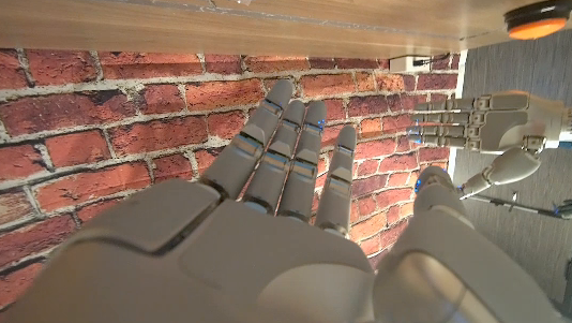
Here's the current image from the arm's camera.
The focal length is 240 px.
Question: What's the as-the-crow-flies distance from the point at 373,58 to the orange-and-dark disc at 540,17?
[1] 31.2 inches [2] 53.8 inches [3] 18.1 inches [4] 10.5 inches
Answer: [3] 18.1 inches

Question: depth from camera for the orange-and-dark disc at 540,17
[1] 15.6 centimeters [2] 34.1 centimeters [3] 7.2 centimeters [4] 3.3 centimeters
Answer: [2] 34.1 centimeters

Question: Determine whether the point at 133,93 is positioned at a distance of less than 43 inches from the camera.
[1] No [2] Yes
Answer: [2] Yes

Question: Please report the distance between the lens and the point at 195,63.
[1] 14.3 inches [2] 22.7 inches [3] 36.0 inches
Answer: [2] 22.7 inches

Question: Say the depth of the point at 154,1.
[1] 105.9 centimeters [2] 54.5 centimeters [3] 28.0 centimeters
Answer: [3] 28.0 centimeters

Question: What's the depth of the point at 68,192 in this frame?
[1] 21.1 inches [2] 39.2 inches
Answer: [1] 21.1 inches

